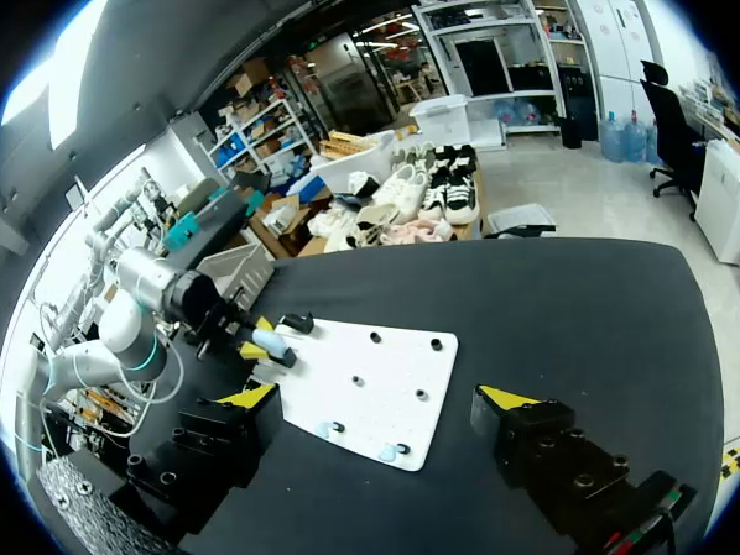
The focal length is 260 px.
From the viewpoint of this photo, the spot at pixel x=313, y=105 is 288 cm away.
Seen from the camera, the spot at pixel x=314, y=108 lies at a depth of 290 cm.
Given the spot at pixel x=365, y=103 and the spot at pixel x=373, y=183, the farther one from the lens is the spot at pixel x=365, y=103.
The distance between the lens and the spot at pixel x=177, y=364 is 53 cm.
